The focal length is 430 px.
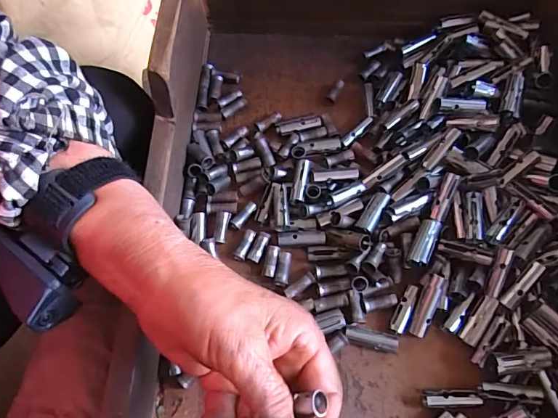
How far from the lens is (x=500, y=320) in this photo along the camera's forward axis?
0.295 m

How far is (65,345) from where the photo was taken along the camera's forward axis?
1.045 ft

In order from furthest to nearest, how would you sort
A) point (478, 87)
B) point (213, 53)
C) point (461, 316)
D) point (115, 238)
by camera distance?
point (213, 53) > point (478, 87) > point (461, 316) > point (115, 238)

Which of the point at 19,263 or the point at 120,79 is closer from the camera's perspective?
the point at 19,263

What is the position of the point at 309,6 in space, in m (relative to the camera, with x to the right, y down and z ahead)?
(0.029, -0.188, 0.400)

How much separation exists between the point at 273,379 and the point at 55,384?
7.60 inches

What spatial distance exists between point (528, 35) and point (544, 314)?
0.238 meters

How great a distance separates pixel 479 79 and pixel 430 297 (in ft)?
0.583

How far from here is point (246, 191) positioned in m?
0.356

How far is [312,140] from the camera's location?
36.9 centimetres

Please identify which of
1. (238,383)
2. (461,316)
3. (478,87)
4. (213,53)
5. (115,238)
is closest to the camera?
(238,383)

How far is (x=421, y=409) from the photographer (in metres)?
0.292

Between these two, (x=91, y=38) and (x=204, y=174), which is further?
(x=91, y=38)

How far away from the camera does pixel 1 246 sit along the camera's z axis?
0.849ft

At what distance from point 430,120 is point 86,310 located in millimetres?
308

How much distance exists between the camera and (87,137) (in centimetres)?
26.7

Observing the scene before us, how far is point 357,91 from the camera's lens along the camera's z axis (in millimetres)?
403

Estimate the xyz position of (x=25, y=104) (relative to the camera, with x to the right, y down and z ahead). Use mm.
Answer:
(-149, -61, 254)

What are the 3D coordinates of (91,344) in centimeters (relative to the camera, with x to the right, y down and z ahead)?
(-13.8, 10.0, 32.0)

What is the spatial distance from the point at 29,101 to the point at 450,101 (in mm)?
293

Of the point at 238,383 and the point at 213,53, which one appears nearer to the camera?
the point at 238,383

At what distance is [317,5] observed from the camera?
15.71 inches

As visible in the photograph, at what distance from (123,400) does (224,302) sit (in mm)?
101
